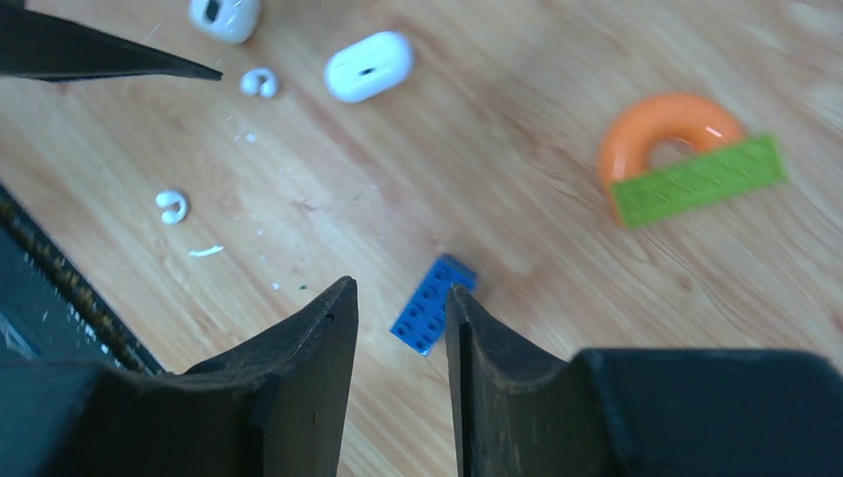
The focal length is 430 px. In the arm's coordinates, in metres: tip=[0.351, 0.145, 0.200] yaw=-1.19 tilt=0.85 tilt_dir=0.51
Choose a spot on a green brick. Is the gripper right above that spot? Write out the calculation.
Green brick: pixel (730, 171)
Going straight down, the gripper lands at: (448, 251)
Gap right in the picture ≈ 0.180 m
Gap up in the picture ≈ 0.052 m
Picture right, in the arm's axes = (cos(yaw), sin(yaw)) = (cos(-1.19), sin(-1.19)) = (0.372, -0.928)
Picture up, in the arm's axes = (-sin(yaw), cos(yaw)) = (0.928, 0.372)
Move = gap right · picture right + gap up · picture up = 0.180 · (0.372, -0.928) + 0.052 · (0.928, 0.372) = (0.115, -0.148) m
New position = tip + move = (0.351, 0.145) + (0.115, -0.148) = (0.466, -0.003) m
Length of the move = √(0.115² + (-0.148)²) = 0.187 m
Lined up (within 0.02 m)? 0.187 ≥ 0.02, so no
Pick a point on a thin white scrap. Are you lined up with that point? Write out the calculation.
Thin white scrap: pixel (215, 248)
Going straight down, the gripper lands at: (448, 251)
Gap right in the picture ≈ -0.204 m
Gap up in the picture ≈ 0.001 m
Picture right, in the arm's axes = (cos(yaw), sin(yaw)) = (cos(-1.19), sin(-1.19)) = (0.372, -0.928)
Picture up, in the arm's axes = (-sin(yaw), cos(yaw)) = (0.928, 0.372)
Move = gap right · picture right + gap up · picture up = -0.204 · (0.372, -0.928) + 0.001 · (0.928, 0.372) = (-0.075, 0.190) m
New position = tip + move = (0.351, 0.145) + (-0.075, 0.190) = (0.276, 0.335) m
Length of the move = √((-0.075)² + 0.190²) = 0.204 m
Lined up (within 0.02 m)? 0.204 ≥ 0.02, so no
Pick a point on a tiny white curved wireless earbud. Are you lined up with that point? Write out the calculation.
Tiny white curved wireless earbud: pixel (258, 81)
Going straight down, the gripper lands at: (448, 251)
Gap right in the picture ≈ -0.153 m
Gap up in the picture ≈ 0.138 m
Picture right, in the arm's axes = (cos(yaw), sin(yaw)) = (cos(-1.19), sin(-1.19)) = (0.372, -0.928)
Picture up, in the arm's axes = (-sin(yaw), cos(yaw)) = (0.928, 0.372)
Move = gap right · picture right + gap up · picture up = -0.153 · (0.372, -0.928) + 0.138 · (0.928, 0.372) = (0.071, 0.193) m
New position = tip + move = (0.351, 0.145) + (0.071, 0.193) = (0.422, 0.338) m
Length of the move = √(0.071² + 0.193²) = 0.206 m
Lined up (within 0.02 m)? 0.206 ≥ 0.02, so no
